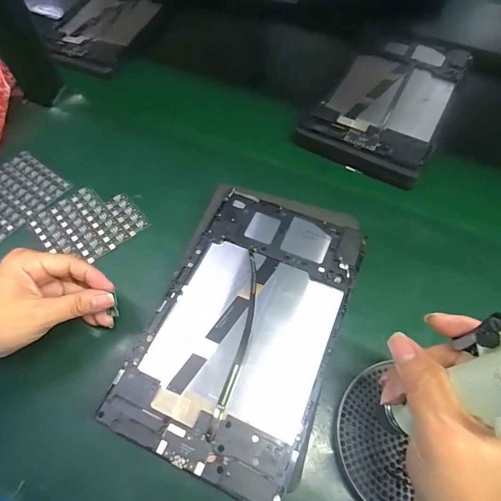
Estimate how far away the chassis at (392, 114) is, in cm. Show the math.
Edges: (412, 42), (354, 170)
Physical size ≈ 18.7 cm
Size in the image = sqrt((412 - 354)^2 + (170 - 42)^2) = 141 px
Focal length ≈ 350 px
Depth = focal length * physical size / size in the image = 350 * 18.7 / 141 = 46.4 cm
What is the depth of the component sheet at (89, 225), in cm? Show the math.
Edges: (47, 251), (128, 197)
Physical size ≈ 10.7 cm
Size in the image = sqrt((128 - 47)^2 + (251 - 197)^2) = 97 px
Depth = focal length * physical size / size in the image = 350 * 10.7 / 97 = 38.6 cm
